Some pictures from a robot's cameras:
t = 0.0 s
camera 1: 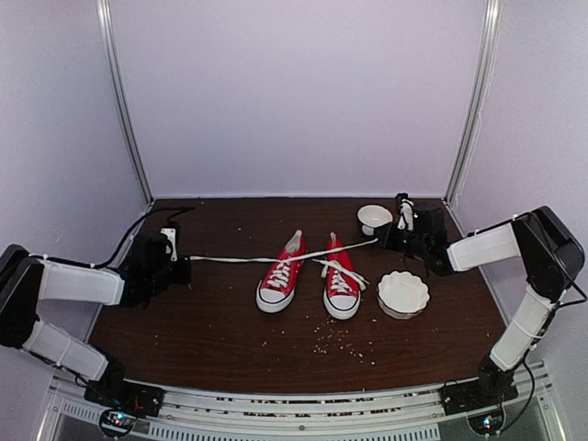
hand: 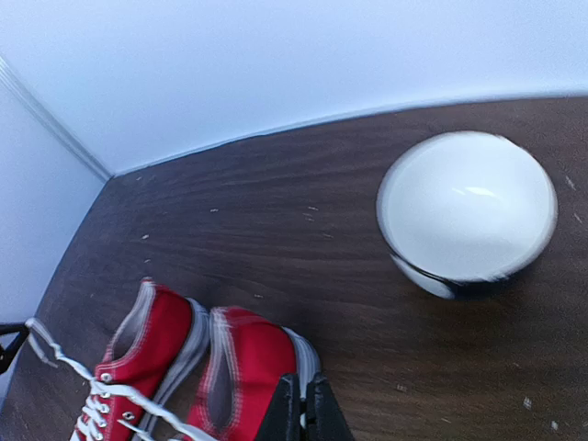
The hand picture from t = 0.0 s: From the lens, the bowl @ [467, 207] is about 20.2cm away.
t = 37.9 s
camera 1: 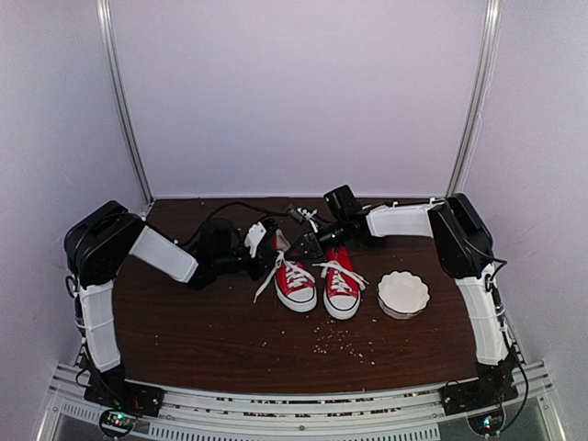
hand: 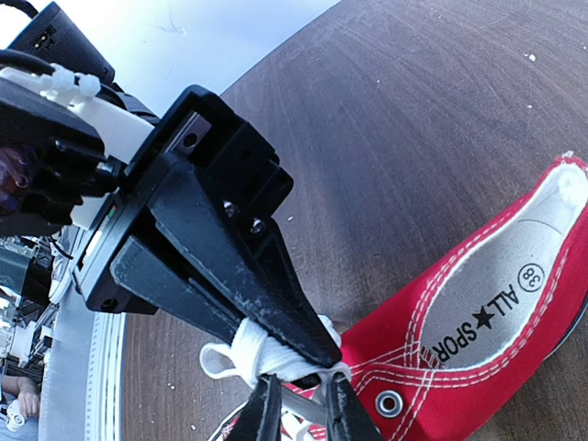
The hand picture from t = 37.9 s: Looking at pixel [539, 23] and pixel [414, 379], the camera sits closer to pixel [414, 379].
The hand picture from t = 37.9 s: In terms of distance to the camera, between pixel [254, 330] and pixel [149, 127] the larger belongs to pixel [149, 127].
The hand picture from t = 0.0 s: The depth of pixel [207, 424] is 15.9cm.
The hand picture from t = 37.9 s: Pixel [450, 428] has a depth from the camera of 7.9cm.
